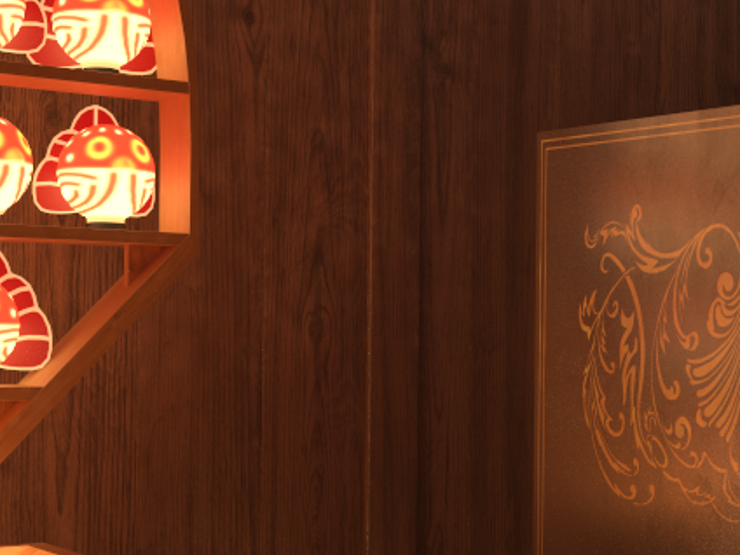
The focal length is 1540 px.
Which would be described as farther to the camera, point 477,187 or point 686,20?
point 686,20

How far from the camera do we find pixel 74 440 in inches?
111

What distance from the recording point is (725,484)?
6.61 feet

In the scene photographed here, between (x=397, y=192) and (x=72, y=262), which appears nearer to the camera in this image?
(x=72, y=262)

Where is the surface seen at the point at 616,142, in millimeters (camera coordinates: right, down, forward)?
(352, -192, 2191)

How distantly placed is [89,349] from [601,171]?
0.77 metres

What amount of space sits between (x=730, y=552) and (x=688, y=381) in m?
0.23

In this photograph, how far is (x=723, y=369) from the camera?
6.64 feet

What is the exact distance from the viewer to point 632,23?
3.61 m

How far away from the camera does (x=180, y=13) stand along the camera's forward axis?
7.40 ft

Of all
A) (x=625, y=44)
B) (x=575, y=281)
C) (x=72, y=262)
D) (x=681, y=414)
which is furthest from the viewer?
(x=625, y=44)

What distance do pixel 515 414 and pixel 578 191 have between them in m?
1.22

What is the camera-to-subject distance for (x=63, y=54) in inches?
90.4

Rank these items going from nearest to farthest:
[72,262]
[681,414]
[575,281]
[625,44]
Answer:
[681,414], [575,281], [72,262], [625,44]

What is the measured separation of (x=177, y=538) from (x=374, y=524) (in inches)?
17.3

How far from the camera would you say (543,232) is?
2.30 metres

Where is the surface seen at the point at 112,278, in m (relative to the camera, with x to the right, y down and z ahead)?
(-0.47, 0.00, 2.86)

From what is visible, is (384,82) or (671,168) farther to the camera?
(384,82)

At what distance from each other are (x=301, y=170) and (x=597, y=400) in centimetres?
108

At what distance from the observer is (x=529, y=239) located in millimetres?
3419

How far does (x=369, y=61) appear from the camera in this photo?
3192 mm

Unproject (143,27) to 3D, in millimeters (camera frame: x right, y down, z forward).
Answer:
(-322, -357, 2224)

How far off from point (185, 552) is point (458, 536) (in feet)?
2.13
